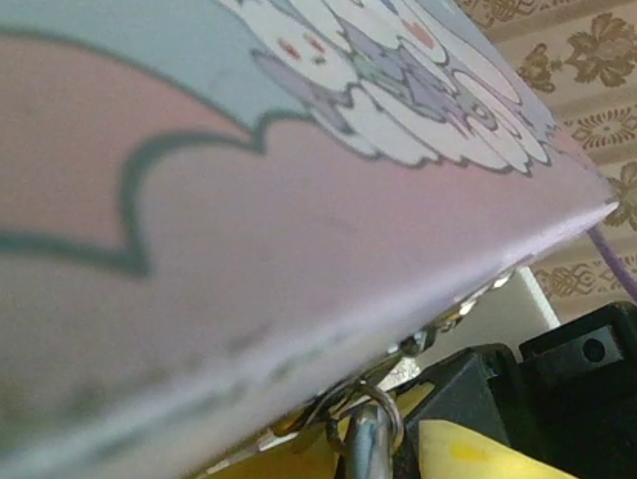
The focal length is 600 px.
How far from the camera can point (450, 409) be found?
0.413 feet

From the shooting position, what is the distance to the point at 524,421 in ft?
0.486

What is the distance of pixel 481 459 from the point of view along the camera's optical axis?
0.254ft

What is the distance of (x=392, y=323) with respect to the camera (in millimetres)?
69

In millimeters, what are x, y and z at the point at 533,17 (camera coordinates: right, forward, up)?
(208, 561, 215)

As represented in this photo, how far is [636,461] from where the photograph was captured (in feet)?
0.429

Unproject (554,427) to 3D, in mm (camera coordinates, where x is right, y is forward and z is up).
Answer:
(61, 150, -49)

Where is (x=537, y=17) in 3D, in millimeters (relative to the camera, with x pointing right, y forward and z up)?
(212, 559, 214)

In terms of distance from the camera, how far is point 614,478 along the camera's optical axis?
134 millimetres

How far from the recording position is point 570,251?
0.574 meters

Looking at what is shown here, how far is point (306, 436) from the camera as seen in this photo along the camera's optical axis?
0.287 ft

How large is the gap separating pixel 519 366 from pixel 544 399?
1.1 cm

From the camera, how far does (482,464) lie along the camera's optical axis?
7.6 cm
